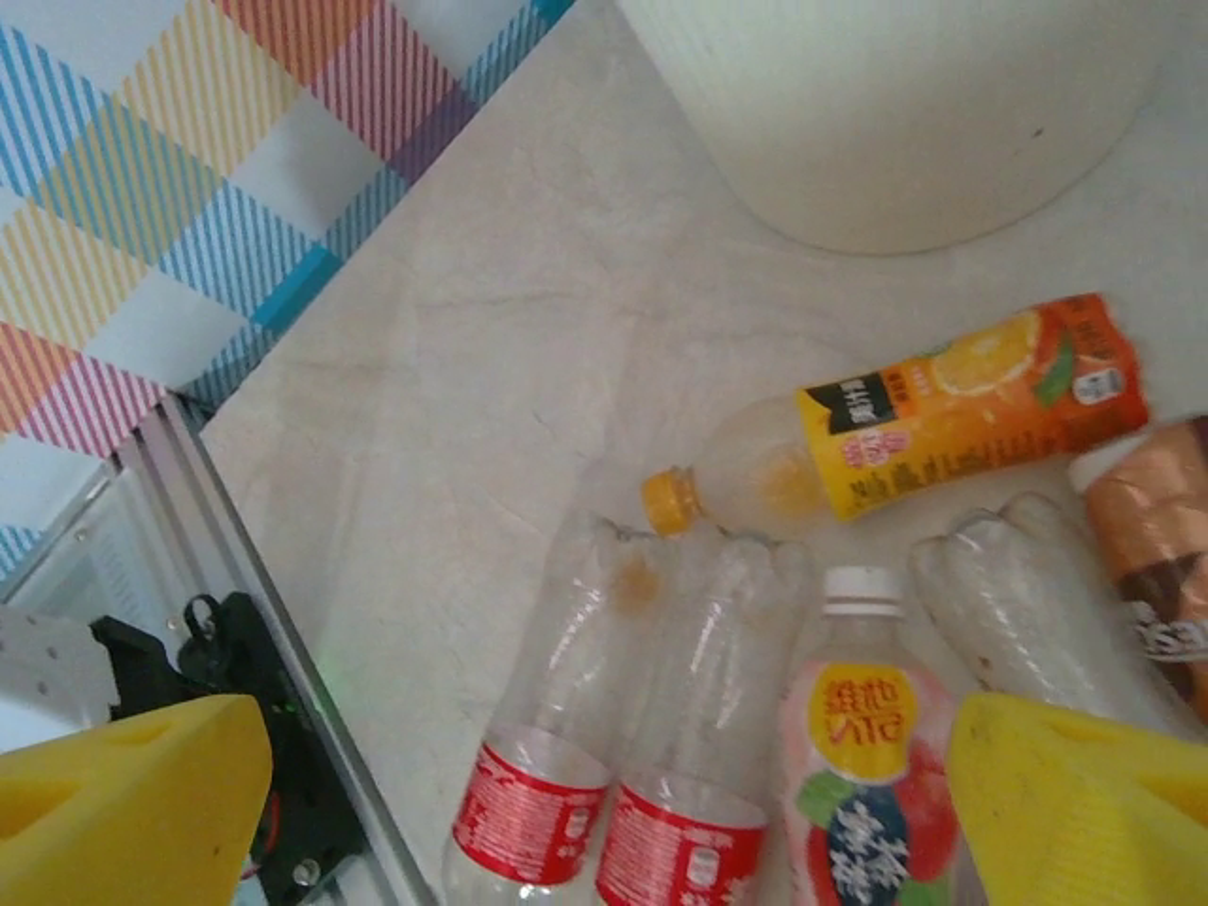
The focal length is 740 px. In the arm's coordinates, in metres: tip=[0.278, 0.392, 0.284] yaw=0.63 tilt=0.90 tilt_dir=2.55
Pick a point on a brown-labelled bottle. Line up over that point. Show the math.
Brown-labelled bottle: pixel (1161, 548)
Going straight down, the gripper lands at: (830, 735)
Error right in the image ≈ 0.115 m
Error up in the image ≈ 0.057 m
Image right, in the arm's axes = (cos(yaw), sin(yaw)) = (cos(0.63), sin(0.63)) = (0.808, 0.589)
Image up, in the arm's axes = (-sin(yaw), cos(yaw)) = (-0.589, 0.808)
Move = error right * image right + error up * image up = 0.115 * (0.808, 0.589) + 0.057 * (-0.589, 0.808) = (0.059, 0.114) m
Target = tip + move = (0.278, 0.392) + (0.059, 0.114) = (0.337, 0.506) m
Length of the move = sqrt(0.059^2 + 0.114^2) = 0.128 m
Lined up already (within 0.02 m)? 0.128 >= 0.02, so no
